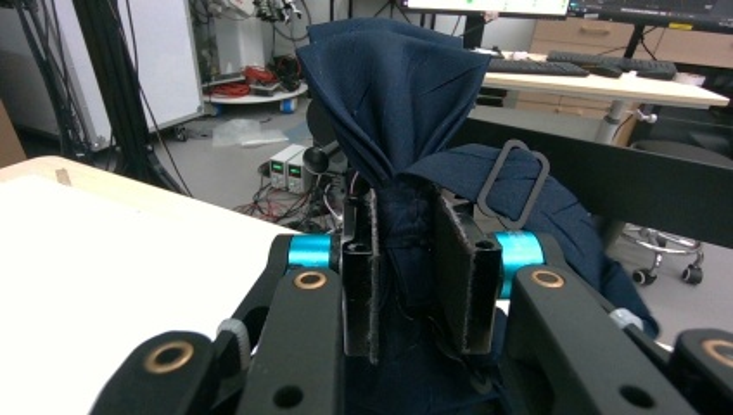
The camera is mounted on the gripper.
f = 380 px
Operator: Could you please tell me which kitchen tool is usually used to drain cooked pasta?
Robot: A colander
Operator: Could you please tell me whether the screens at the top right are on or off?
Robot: They are on
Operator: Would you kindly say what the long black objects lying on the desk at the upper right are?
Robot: Computer keyboards
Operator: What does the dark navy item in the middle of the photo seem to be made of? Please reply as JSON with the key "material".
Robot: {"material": "fabric"}
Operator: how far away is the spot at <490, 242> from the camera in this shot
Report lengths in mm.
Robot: roughly 77 mm
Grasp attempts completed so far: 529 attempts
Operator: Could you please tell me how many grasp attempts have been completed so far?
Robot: 529 attempts
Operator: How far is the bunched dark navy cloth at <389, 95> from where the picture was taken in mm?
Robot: roughly 98 mm
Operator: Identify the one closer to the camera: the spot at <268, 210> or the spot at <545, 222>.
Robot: the spot at <545, 222>
